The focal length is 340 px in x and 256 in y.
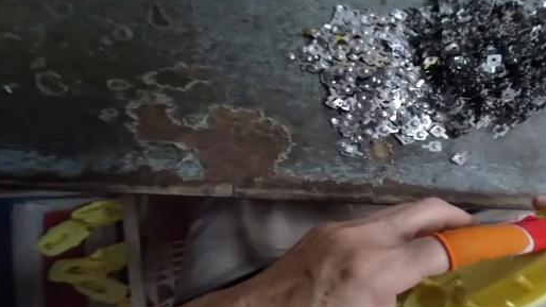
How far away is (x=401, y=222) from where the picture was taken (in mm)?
143

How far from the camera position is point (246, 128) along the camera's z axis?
25.7cm

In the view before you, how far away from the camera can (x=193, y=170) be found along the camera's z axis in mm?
255

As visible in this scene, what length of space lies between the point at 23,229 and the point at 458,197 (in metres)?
1.10

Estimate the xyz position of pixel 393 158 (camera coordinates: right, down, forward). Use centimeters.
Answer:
(7.7, 0.2, 22.7)

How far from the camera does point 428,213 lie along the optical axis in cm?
14.6

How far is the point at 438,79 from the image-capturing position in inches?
8.72

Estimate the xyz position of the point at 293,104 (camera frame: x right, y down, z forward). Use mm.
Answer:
(15, -43, 255)

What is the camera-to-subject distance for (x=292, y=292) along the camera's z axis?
0.446ft

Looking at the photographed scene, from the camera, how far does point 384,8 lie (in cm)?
26.3

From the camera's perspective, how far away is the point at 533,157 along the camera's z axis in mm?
204

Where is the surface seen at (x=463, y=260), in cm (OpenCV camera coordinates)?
(6.8, 5.3, 11.2)

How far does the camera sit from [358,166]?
0.759 feet

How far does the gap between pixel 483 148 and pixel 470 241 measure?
0.13 metres

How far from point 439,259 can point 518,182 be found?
0.464 ft
